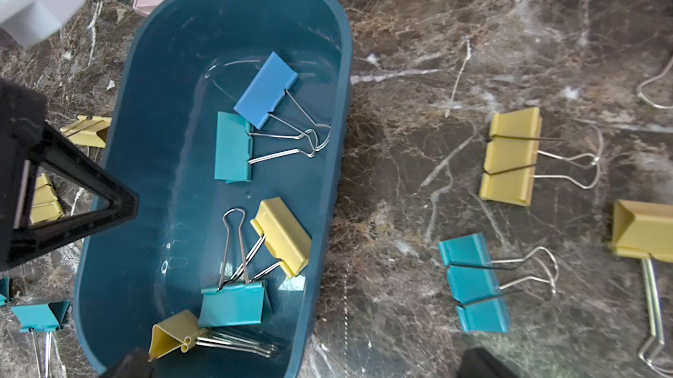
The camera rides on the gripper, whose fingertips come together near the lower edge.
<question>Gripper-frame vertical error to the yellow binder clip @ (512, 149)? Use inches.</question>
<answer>up by 0.9 in</answer>
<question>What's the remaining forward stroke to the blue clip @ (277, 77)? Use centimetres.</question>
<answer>19.4 cm</answer>
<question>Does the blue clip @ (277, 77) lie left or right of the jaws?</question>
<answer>left</answer>
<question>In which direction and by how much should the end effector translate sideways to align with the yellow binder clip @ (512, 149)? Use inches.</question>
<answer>right by 4.8 in</answer>
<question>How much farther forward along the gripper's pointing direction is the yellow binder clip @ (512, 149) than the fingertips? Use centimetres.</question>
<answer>11.6 cm</answer>
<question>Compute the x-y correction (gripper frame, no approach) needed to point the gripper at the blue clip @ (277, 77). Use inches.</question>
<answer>left by 0.8 in / up by 1.9 in</answer>
